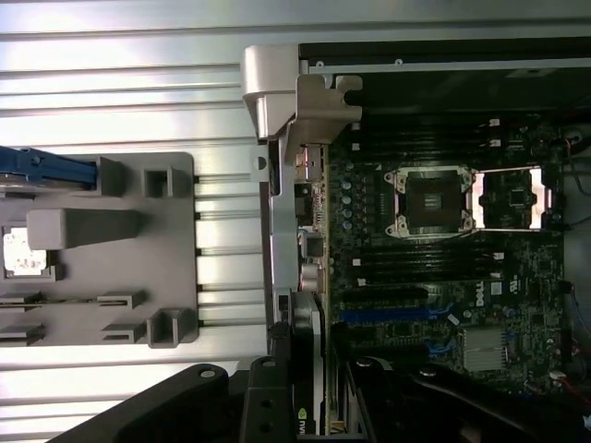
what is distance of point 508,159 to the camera 38.0cm
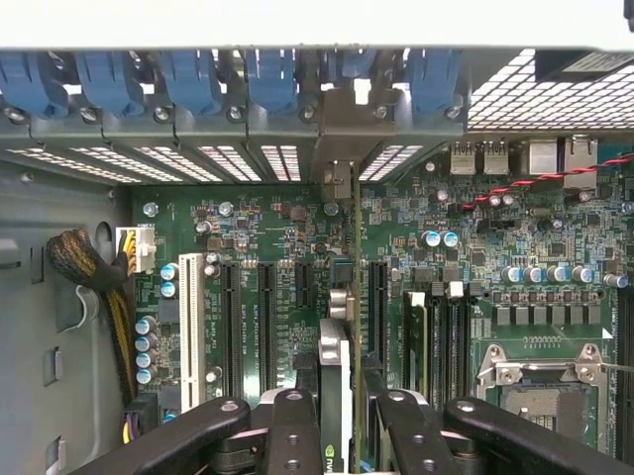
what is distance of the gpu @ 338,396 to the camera 13.6cm
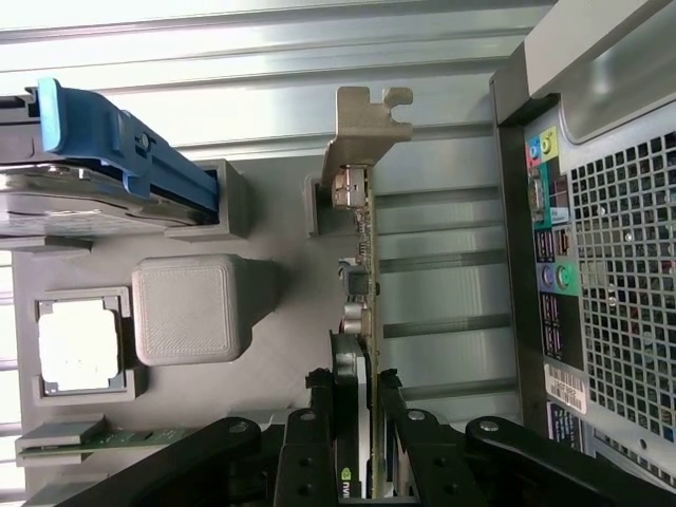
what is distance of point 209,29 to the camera 25.5cm
